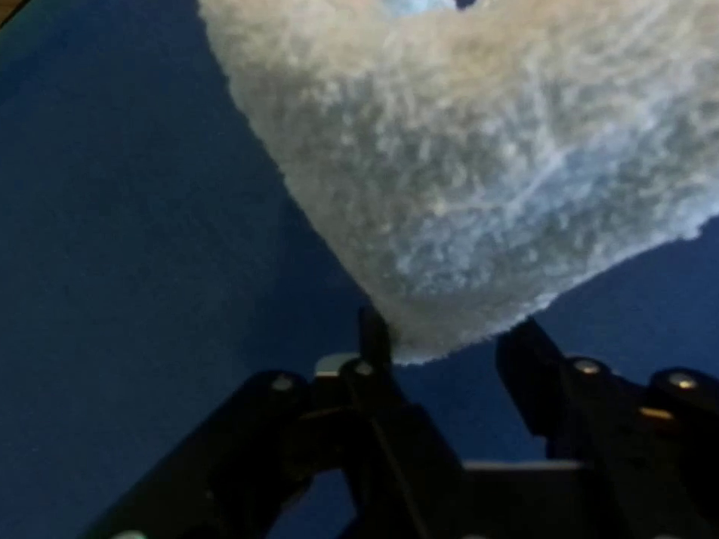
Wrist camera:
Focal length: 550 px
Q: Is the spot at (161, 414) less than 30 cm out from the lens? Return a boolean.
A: true
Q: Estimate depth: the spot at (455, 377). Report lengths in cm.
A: It's 19.7 cm away.
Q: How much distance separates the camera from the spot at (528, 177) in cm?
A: It's 8.4 cm away.
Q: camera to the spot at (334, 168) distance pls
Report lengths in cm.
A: Maybe 9.1 cm.
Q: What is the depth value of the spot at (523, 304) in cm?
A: 10.9 cm from the camera.
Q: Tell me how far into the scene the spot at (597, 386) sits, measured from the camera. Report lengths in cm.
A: Looks like 11.9 cm.
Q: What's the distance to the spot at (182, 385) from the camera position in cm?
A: Looks like 19.9 cm.
